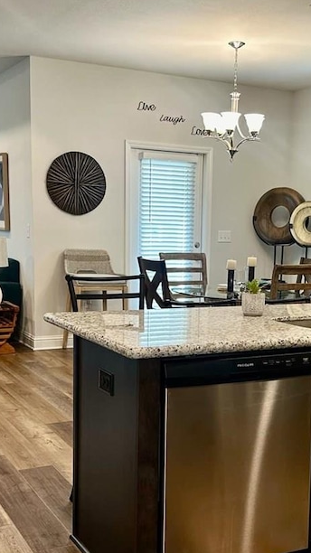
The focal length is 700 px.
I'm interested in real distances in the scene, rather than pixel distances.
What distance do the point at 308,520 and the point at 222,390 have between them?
0.69 metres

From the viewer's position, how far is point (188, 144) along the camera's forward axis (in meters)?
7.77

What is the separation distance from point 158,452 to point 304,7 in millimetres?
3774

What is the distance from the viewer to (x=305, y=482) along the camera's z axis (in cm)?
256

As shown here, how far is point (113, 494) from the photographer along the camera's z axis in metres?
2.48

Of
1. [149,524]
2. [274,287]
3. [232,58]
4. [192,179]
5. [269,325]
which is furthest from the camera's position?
[192,179]

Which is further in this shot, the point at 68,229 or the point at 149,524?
the point at 68,229

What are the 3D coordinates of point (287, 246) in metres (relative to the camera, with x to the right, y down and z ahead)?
(1.58, -0.36, 8.39)

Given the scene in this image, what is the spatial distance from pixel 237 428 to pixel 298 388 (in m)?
0.29

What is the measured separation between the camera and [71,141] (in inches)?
283

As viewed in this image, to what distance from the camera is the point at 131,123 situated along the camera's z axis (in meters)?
7.46

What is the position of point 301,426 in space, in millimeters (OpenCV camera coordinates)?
(537, 551, 2525)

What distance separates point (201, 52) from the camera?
21.3 feet

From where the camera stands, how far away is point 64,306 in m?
7.25

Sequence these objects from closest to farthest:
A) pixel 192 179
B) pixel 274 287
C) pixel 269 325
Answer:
pixel 269 325 → pixel 274 287 → pixel 192 179

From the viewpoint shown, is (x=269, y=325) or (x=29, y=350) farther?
(x=29, y=350)

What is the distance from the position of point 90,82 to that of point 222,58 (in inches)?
54.9

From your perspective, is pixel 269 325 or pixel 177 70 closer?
pixel 269 325

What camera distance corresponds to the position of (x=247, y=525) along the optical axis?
2.46 meters

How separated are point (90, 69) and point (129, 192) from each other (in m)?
1.26

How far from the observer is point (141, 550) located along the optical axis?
90.9 inches

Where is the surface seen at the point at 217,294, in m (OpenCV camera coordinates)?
(0.59, 0.17, 6.70)

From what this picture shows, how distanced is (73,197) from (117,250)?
73 centimetres
